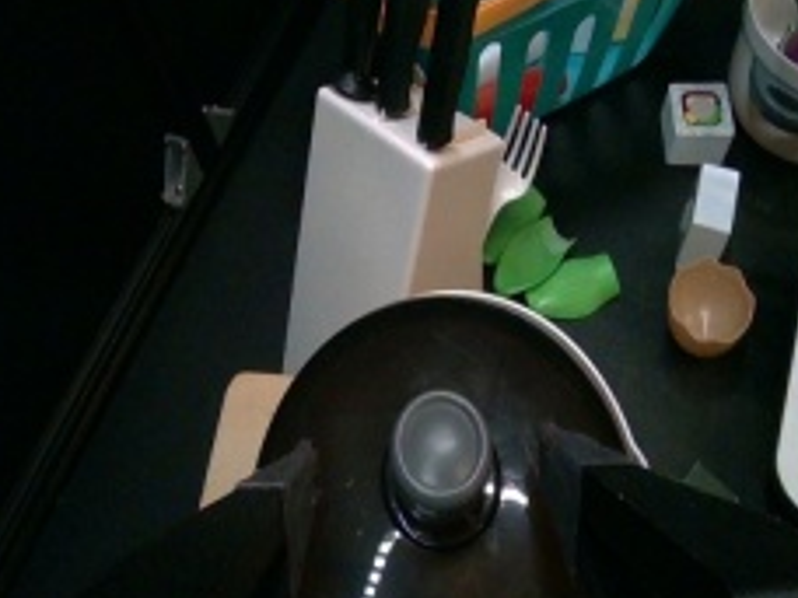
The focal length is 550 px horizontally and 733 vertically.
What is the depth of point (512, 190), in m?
0.30
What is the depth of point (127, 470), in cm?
34.6
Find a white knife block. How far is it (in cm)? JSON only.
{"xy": [386, 218], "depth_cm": 25.2}
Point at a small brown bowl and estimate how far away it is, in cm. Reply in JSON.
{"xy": [712, 302], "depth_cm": 32.0}
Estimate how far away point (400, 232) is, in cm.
24.9
